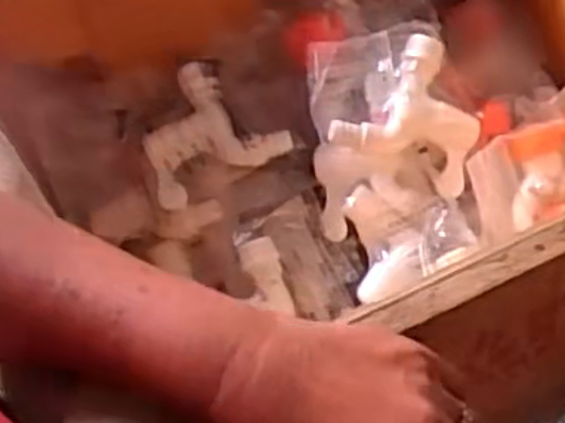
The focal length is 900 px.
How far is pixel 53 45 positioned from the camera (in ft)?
2.09

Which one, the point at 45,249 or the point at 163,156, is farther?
the point at 163,156

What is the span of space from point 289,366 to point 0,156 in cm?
23.7

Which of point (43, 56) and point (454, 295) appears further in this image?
point (43, 56)

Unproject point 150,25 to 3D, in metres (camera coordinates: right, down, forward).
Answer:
(-0.092, -0.130, 0.653)

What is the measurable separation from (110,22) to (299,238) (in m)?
0.20

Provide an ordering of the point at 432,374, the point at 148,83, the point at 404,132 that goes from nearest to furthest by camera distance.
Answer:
the point at 432,374, the point at 404,132, the point at 148,83

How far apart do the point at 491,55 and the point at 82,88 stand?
320 mm

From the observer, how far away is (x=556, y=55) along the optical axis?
685 mm

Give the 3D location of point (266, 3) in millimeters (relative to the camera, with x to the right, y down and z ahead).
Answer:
(-10, -149, 661)

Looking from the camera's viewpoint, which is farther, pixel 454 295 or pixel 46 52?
pixel 46 52

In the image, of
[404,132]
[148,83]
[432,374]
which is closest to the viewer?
[432,374]

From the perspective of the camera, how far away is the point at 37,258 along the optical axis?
0.39 m

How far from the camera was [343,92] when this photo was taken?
24.61 inches

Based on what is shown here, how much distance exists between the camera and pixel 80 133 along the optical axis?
649 millimetres

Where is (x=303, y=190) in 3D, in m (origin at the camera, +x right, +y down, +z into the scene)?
(0.016, -0.015, 0.650)

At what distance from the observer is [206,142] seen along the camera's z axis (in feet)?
2.14

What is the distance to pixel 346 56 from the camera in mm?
630

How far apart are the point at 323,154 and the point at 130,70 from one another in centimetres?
15.5

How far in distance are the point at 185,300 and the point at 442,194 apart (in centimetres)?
28.8

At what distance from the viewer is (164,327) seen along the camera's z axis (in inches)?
14.68

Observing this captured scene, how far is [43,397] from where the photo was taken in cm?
40.9

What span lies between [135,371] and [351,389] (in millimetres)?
90
